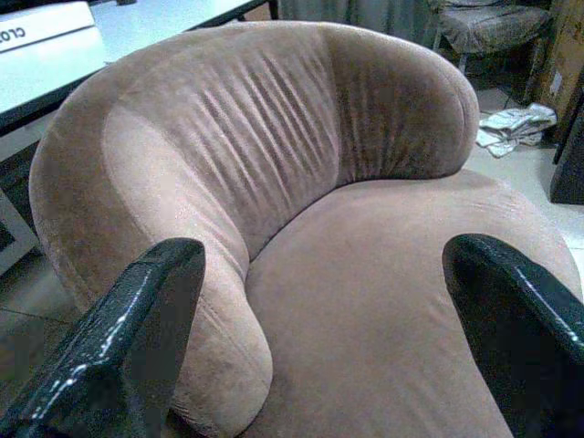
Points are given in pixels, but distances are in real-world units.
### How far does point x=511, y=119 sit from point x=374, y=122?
107.6 cm or so.

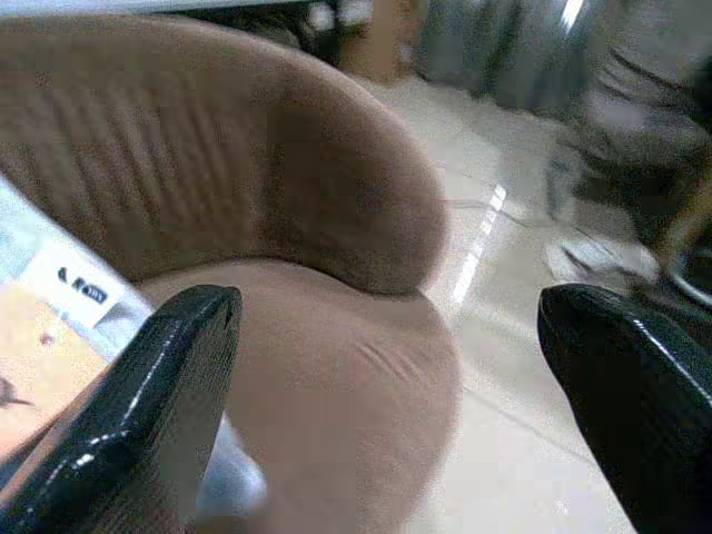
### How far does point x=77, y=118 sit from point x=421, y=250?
52.0 cm or so.

